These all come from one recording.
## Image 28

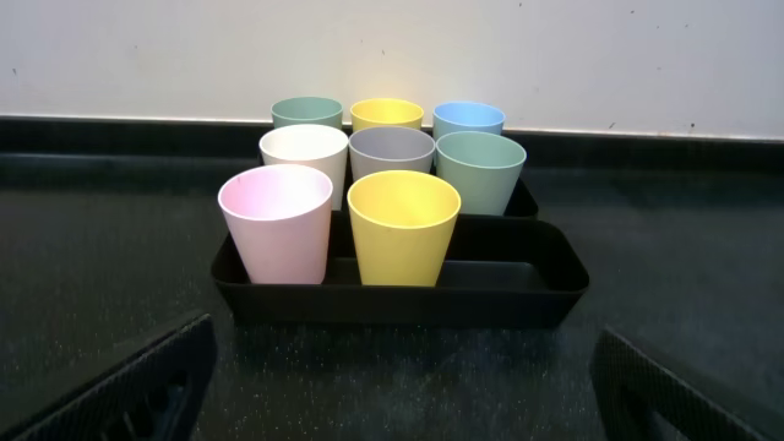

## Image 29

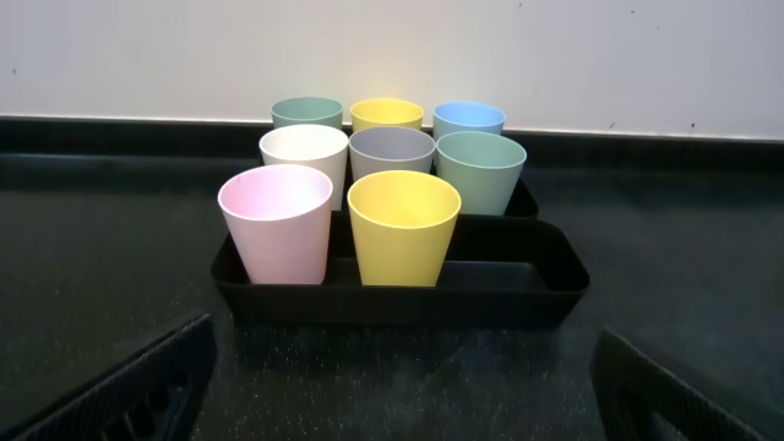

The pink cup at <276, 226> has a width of 3 in.
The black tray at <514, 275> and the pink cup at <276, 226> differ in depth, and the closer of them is the pink cup.
